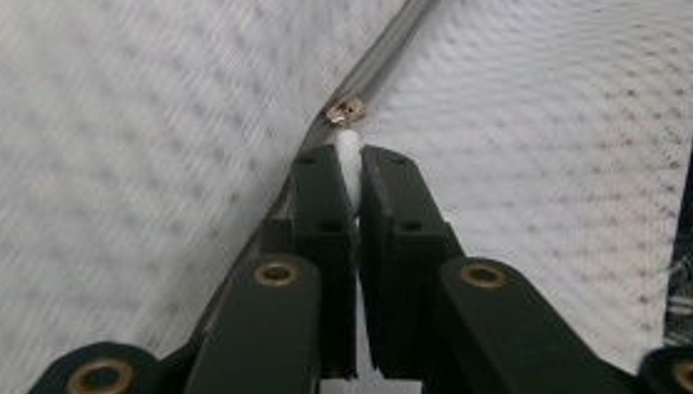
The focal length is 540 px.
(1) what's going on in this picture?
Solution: a black gripper is pinching the white pull of a zipper that runs across white mesh fabric.
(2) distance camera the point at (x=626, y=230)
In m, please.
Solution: approximately 0.150 m
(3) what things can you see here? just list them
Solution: black gripper, zipper with pull tab, white mesh fabric
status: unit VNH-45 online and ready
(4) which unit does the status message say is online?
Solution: VNH-45
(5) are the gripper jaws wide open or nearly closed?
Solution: nearly closed
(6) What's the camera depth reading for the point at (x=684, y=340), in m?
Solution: approximately 0.208 m
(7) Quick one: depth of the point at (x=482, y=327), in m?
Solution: approximately 0.066 m
